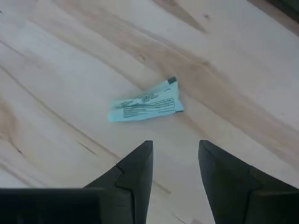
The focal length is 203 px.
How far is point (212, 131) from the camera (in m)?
0.171
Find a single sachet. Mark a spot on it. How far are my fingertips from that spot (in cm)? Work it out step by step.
Where the fingertips would meet: at (176, 147), depth ≈ 10.9 cm
Single sachet: at (145, 104), depth ≈ 16.1 cm
Ahead = object depth - fingertip depth = 16.1 - 10.9 = 5.2 cm
Right of the fingertips ≈ -1.9 cm
Down from the fingertips ≈ -2.6 cm
Straight-line distance = √(ahead² + right² + down²) = √(5.2² + (-1.9)² + (-2.6)²) = 6.1 cm
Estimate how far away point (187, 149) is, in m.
0.174
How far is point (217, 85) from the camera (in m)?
0.167
